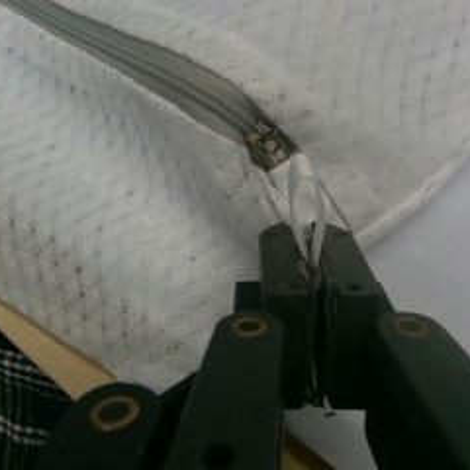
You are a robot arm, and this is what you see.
> Would the zipper slider make it through a 3 cm-wide passage? Yes or no?
yes
